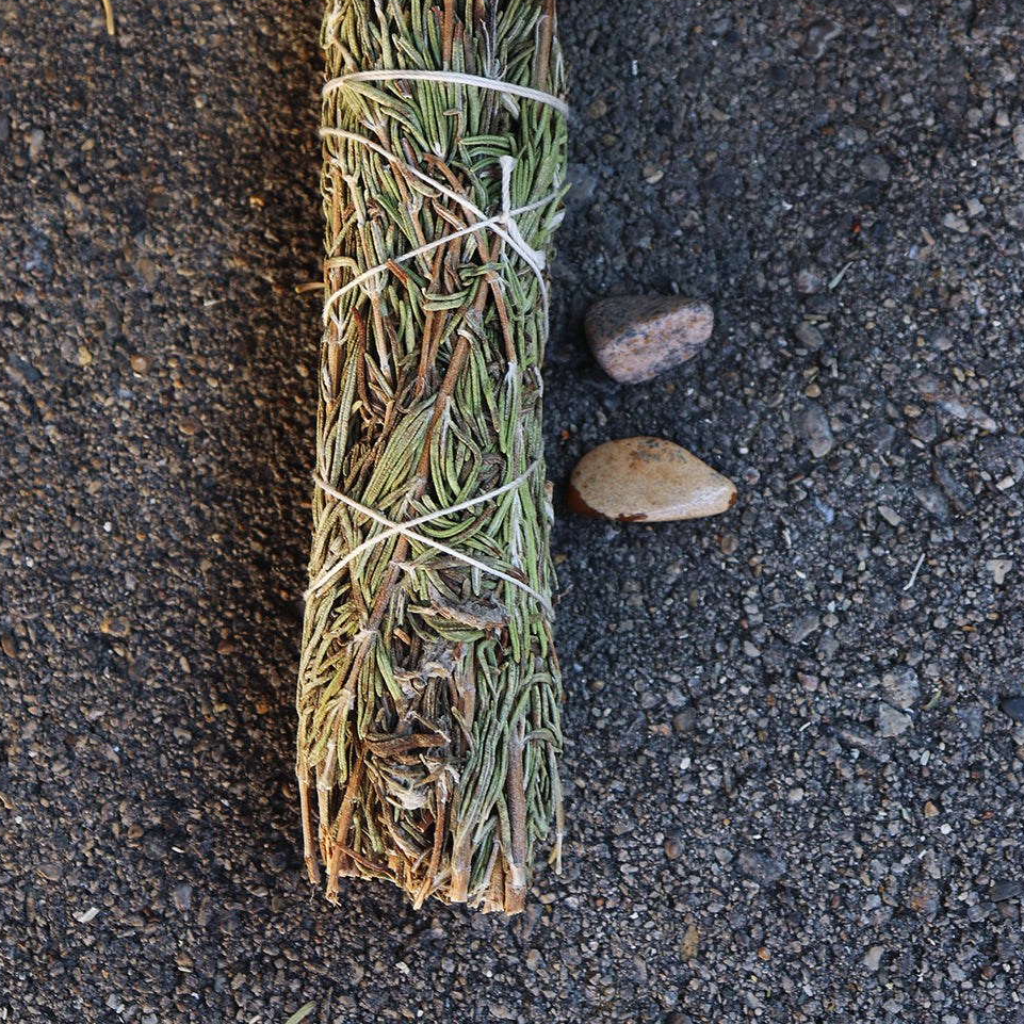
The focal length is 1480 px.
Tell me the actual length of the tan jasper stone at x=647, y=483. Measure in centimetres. It comes to about 2.7 cm.
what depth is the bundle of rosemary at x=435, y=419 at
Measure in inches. Around 8.3 in.
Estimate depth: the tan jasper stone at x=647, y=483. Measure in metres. 0.236 m or so.
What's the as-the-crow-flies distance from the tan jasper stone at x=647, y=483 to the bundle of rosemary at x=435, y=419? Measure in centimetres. approx 4.3 cm
